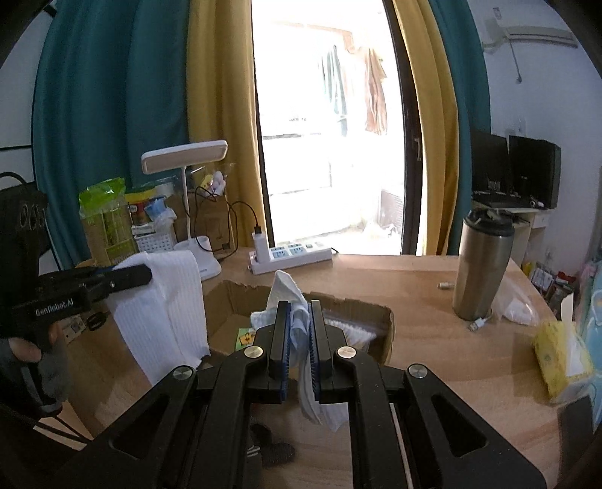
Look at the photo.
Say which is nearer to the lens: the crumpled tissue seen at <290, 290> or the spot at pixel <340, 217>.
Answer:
the crumpled tissue seen at <290, 290>
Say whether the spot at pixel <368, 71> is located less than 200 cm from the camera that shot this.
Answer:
yes
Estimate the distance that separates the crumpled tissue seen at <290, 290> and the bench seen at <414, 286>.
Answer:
36.6 cm
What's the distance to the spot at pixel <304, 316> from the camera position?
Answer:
10.9 cm
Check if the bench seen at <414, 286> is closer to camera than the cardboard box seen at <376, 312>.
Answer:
no
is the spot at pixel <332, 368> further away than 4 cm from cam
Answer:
yes
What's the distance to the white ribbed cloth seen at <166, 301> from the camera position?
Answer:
18.9 cm
